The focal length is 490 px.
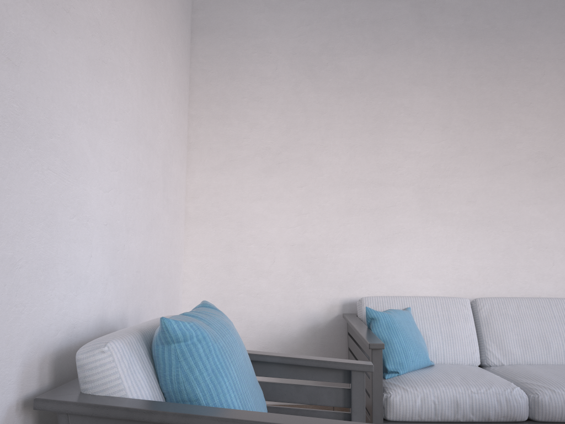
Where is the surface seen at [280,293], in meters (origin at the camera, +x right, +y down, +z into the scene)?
(-0.02, 0.51, 3.04)

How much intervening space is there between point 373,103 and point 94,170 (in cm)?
212

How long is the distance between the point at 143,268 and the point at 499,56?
8.70 feet

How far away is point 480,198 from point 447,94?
71cm

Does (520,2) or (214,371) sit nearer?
(214,371)

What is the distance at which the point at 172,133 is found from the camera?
8.77 feet

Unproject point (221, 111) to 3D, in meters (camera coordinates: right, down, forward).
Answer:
(-0.39, -0.65, 3.15)

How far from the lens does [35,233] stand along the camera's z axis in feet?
3.73

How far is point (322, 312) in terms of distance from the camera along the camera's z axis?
3.03m

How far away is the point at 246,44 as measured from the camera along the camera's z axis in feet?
10.5

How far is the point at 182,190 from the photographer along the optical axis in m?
2.97

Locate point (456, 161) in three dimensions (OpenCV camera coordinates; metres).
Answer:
(1.12, -0.33, 3.15)

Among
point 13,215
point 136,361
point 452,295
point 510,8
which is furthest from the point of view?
point 510,8

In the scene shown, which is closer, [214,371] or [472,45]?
[214,371]

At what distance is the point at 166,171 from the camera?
253 centimetres

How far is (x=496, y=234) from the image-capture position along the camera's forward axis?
3.11m

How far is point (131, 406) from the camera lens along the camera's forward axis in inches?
40.9

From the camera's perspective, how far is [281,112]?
3160 mm

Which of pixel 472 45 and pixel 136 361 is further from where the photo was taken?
pixel 472 45

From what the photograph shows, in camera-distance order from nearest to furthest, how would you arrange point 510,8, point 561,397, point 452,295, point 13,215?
1. point 13,215
2. point 561,397
3. point 452,295
4. point 510,8

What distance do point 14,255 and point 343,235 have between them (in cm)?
225

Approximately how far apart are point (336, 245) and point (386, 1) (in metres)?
1.66

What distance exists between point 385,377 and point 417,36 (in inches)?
86.0
